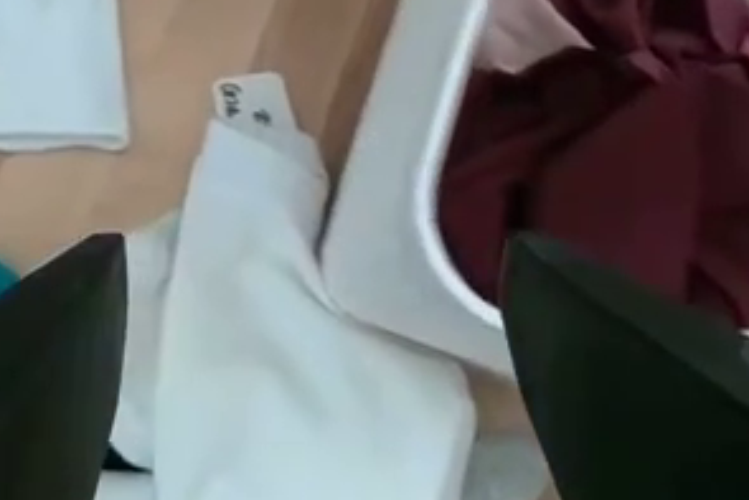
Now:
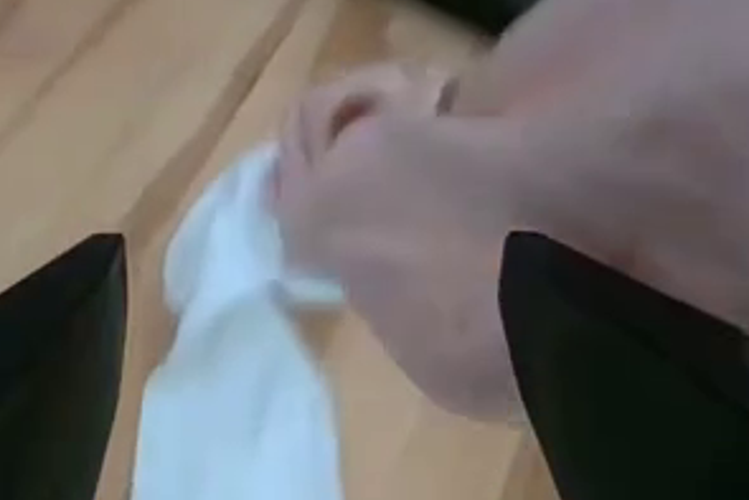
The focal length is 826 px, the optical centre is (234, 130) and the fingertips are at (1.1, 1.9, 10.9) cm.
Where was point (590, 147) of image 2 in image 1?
out of view
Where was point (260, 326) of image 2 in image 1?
out of view
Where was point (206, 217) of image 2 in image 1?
out of view
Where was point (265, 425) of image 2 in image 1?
[53, 0]
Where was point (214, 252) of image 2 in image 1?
out of view
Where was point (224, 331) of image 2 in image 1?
out of view
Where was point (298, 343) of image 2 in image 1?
out of view
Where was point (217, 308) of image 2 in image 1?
out of view
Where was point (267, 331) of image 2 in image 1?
out of view
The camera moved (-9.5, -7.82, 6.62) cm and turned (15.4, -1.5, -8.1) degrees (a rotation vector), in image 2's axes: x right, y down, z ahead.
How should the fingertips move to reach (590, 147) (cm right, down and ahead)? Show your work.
Same point in image 1: out of view, so can't triangulate
Depth by eye ≈ 11.4 cm
Right of the camera = (x - centre x) * depth / focal length = (590 - 234) * 11.4 / 826 = 4.9 cm
Down from the camera = (y - centre y) * depth / focal length = (147 - 130) * 11.4 / 826 = 0.2 cm
From the fingertips = (right, down, depth) - fingertips = (4.9, 0.2, 11.4) - (1.1, 1.9, 10.9) = (3.8, -1.7, 0.5) cm
Between the fingers? maybe
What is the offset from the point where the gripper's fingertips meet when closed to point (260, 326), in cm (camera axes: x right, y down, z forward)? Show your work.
Same point in image 1: out of view, so can't triangulate
Depth by eye ≈ 33.7 cm
Right of the camera = (x - centre x) * depth / focal length = (260 - 234) * 33.7 / 826 = 1.1 cm
Down from the camera = (y - centre y) * depth / focal length = (326 - 130) * 33.7 / 826 = 8.0 cm
From the fingertips = (right, down, depth) - fingertips = (1.1, 8.0, 33.7) - (1.1, 1.9, 10.9) = (0.0, 6.1, 22.8) cm
Between the fingers? no
